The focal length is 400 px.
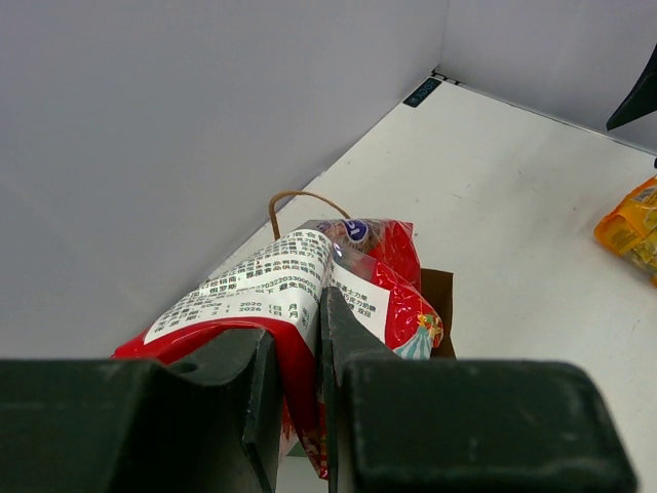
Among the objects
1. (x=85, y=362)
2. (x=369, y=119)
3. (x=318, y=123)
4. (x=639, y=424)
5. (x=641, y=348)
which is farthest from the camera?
(x=369, y=119)

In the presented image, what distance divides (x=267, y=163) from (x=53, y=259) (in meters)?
0.33

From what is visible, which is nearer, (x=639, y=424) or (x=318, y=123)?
(x=639, y=424)

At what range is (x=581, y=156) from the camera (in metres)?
0.73

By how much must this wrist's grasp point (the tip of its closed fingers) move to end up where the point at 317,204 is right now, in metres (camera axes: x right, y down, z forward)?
(0.000, -0.099, 0.582)

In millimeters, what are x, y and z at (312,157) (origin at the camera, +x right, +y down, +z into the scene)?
(-15, -169, 735)

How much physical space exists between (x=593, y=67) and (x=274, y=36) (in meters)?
0.59

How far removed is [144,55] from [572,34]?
2.372ft

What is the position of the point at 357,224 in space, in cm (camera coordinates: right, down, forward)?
(1.9, -1.4, 21.2)

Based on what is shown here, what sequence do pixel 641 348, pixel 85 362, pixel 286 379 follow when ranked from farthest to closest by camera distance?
pixel 641 348 > pixel 286 379 > pixel 85 362

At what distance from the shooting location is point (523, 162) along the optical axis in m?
0.73

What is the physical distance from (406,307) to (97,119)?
39.1 cm

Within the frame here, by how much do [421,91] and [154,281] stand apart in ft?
2.21

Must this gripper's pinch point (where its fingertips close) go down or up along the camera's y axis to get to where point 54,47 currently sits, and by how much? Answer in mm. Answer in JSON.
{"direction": "up", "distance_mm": 195}

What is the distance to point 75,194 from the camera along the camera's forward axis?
43.3cm

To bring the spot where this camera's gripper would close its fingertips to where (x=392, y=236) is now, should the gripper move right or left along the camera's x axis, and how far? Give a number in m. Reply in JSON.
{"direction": "right", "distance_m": 0.048}

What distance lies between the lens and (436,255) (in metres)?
0.65

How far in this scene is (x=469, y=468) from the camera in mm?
29

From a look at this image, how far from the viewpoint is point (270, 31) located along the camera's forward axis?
0.52 meters

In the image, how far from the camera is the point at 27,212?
0.40 m

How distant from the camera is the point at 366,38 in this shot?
0.68m

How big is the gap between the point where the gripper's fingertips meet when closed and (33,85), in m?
0.36

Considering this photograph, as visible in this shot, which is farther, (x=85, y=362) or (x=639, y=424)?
(x=639, y=424)

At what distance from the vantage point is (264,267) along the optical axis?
13.7 centimetres

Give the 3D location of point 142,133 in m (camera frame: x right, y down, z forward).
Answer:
(-0.204, -0.134, 0.457)

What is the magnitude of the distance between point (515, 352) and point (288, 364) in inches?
20.81

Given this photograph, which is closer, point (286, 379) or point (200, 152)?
point (286, 379)
